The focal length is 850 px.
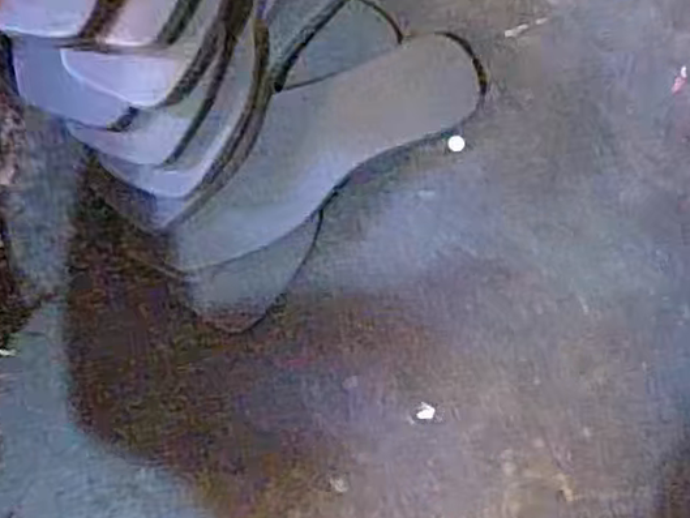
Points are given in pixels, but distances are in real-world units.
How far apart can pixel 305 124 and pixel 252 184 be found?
0.057 m

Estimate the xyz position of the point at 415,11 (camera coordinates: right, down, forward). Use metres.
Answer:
(0.054, -0.176, 0.634)

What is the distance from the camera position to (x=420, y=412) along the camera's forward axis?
60.7cm

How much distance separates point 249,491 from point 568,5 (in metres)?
0.421

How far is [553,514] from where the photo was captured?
0.594 metres

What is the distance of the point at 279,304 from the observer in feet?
2.015

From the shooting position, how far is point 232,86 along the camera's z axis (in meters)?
0.566

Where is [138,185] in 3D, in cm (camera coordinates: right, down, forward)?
(-12.3, -4.2, 54.8)

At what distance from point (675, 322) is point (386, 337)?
8.58 inches

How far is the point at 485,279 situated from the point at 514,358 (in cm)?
6.1

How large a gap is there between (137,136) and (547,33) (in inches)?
11.88

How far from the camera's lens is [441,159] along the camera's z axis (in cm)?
62.6

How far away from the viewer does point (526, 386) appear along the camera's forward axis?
0.600 metres

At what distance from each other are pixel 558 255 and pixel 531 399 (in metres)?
0.108

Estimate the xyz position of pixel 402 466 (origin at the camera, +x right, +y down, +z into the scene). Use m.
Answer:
(0.043, 0.152, 0.603)

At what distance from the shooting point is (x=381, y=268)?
2.030ft

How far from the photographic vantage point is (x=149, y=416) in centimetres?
60.6

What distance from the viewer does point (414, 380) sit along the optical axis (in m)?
0.610
